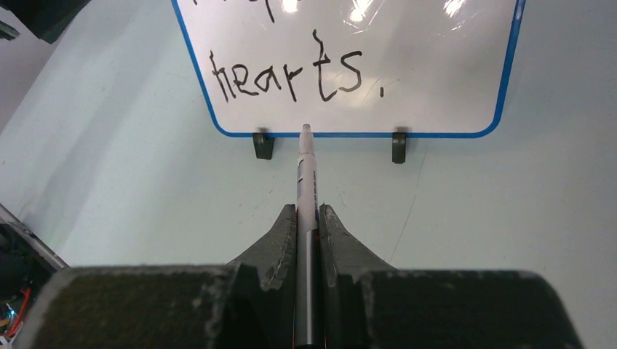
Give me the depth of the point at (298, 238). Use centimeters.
Close to 11.8cm.
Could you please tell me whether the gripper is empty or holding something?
It is holding something between its fingers.
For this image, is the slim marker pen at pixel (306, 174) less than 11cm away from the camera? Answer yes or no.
No.
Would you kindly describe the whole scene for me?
A black gripper holds a slim, pale pen pointing towards a white board with a blue border and dark handwriting on it. Two small black pieces sit along the board's lower edge, and the surface around it is a plain pale grey-green. Some dark equipment shows at the left edge of the photo.
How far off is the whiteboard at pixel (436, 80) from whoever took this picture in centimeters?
Around 27.4cm.
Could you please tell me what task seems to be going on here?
The gripper seems to be holding a slim pen to write or draw.
